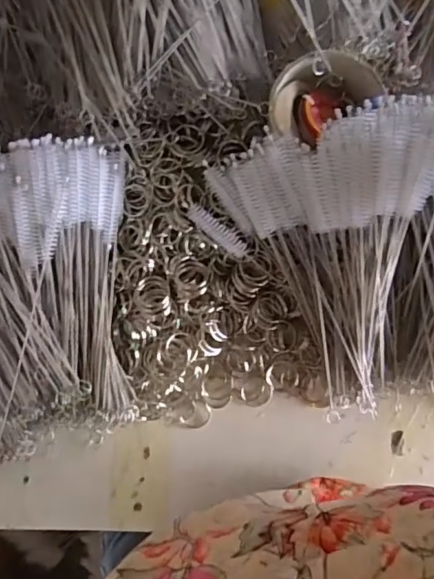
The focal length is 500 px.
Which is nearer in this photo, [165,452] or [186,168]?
[186,168]

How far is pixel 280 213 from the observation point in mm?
337

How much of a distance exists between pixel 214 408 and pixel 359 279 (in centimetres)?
15.6

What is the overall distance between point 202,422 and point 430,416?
0.178 meters

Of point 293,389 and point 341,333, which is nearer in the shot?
point 341,333

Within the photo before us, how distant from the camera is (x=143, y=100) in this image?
35.3cm

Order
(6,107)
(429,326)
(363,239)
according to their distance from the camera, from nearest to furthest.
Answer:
(363,239)
(429,326)
(6,107)

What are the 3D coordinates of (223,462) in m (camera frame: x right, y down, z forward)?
(0.005, 0.137, 0.406)

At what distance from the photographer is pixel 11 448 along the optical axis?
0.376m

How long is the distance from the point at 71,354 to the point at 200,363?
0.316ft

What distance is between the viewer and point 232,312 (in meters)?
0.395

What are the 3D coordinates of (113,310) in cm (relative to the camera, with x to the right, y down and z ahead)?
(-7.8, 1.5, 37.6)

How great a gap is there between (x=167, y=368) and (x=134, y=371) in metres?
0.028

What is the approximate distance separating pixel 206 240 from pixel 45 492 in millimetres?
240

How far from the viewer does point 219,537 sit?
0.893ft

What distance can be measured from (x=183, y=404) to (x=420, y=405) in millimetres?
186

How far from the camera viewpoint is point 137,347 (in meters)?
0.377

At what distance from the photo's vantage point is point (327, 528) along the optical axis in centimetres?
26.6

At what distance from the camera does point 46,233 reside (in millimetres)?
341

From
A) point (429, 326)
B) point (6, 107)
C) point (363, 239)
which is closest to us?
point (363, 239)

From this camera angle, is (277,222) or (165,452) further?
(165,452)

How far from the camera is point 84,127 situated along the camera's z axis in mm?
370

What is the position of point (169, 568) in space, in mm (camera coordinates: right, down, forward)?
(-24, 141, 262)
